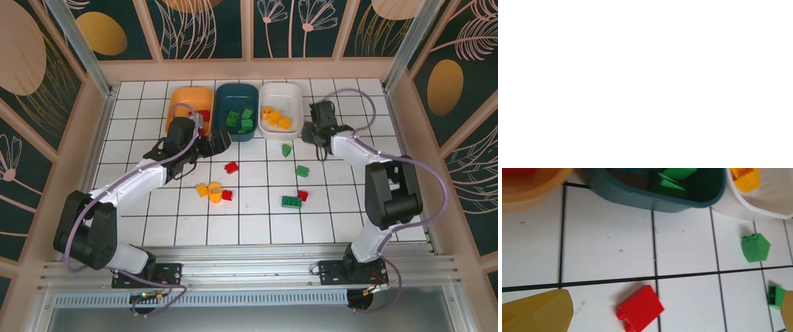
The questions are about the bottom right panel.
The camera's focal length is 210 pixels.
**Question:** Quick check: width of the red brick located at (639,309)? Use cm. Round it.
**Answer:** about 4 cm

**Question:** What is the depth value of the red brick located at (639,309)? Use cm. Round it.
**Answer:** about 21 cm

